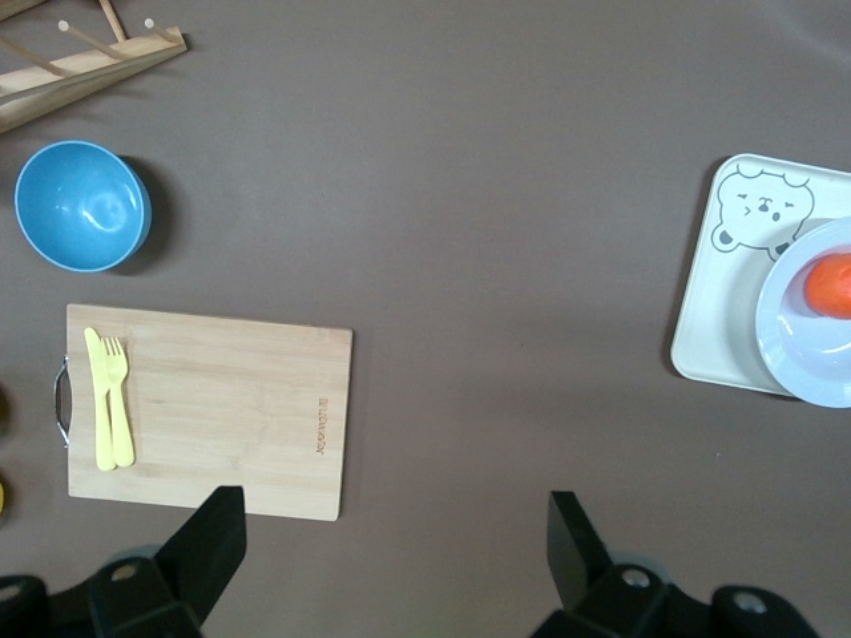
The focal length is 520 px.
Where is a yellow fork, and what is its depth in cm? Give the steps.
Position in the image: (116, 359)
Edges: (114, 338), (125, 465)
Apparent span = √((125 − 114)² + (465 − 338)²) = 127 px
True span ≈ 15.4 cm
Depth = focal length × true span ÷ apparent span = 520 × 15.4 ÷ 127 = 63.1 cm
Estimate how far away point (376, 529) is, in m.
0.65
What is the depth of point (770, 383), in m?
0.62
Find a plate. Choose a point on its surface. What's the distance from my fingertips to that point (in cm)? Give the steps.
Where the fingertips would meet: at (397, 519), depth ≈ 16.4 cm
Plate: at (805, 344), depth ≈ 61.8 cm
Forward = object depth − fingertip depth = 61.8 − 16.4 = 45.4 cm
Right of the fingertips ≈ 46.5 cm
Down from the fingertips ≈ -3.8 cm
Distance = √(forward² + right² + down²) = √(45.4² + 46.5² + (-3.8)²) = 65.1 cm
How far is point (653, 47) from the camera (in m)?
0.57
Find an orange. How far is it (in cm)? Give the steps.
Position in the image: (829, 279)
Edges: (827, 257), (827, 315)
Apparent span = 315 − 257 = 58 px
True span ≈ 6.6 cm
Depth = focal length × true span ÷ apparent span = 520 × 6.6 ÷ 58 = 59.2 cm
